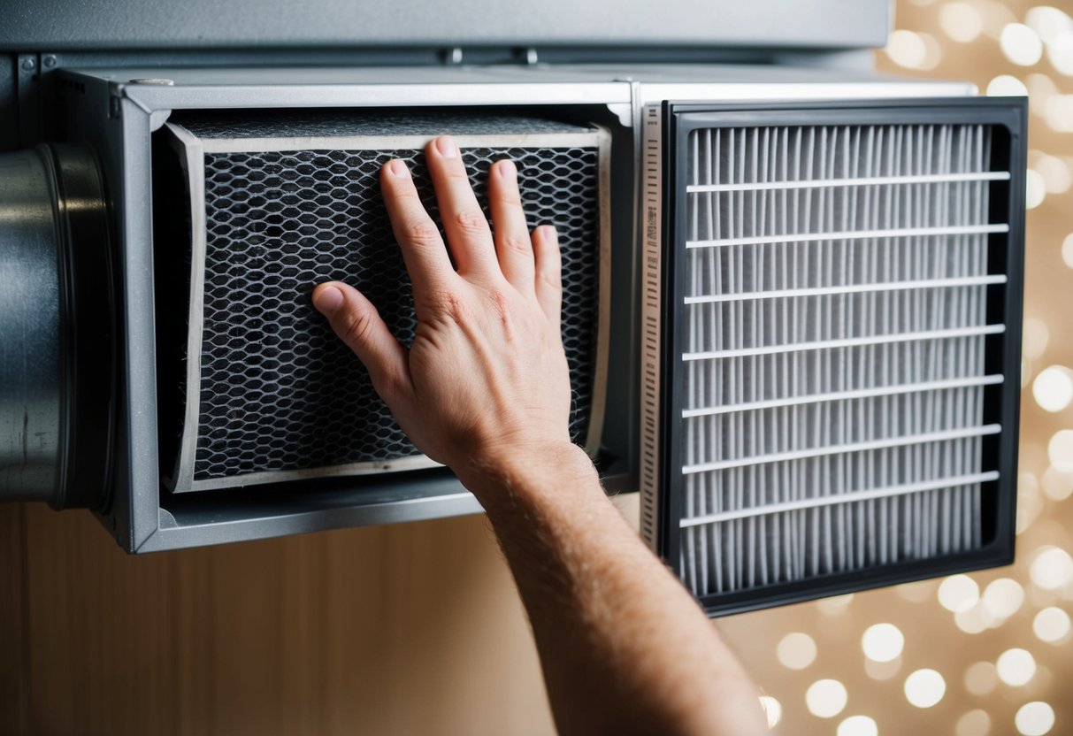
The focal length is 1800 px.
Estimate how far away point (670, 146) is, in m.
1.005
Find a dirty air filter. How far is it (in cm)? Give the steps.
Position in the image: (832, 347)
Endpoints: (802, 595), (862, 111)
Size in pixels = √((862 - 802)² + (595 - 111)²) = 488 px
Real size ≈ 29.4 cm
Depth = focal length × real size / size in pixels = 1800 × 29.4 / 488 = 108.4 cm
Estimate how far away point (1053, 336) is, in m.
1.437
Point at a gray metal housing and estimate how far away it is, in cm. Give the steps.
Position in the image: (502, 90)
Endpoints: (121, 361), (958, 84)
Size in pixels = √((958 - 121)² + (361 - 84)²) = 882 px
Real size ≈ 49.4 cm
Depth = focal length × real size / size in pixels = 1800 × 49.4 / 882 = 100.8 cm
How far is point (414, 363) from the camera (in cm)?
98.7
